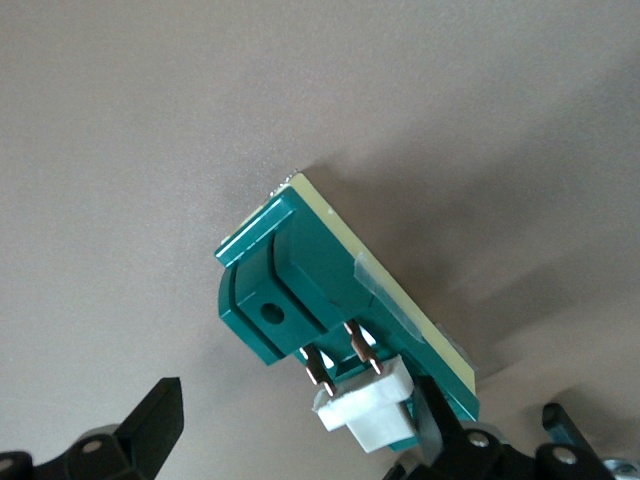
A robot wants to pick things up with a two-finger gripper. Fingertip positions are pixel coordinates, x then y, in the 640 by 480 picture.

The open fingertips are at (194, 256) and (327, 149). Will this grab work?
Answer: No

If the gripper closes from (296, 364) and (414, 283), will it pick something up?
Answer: Yes

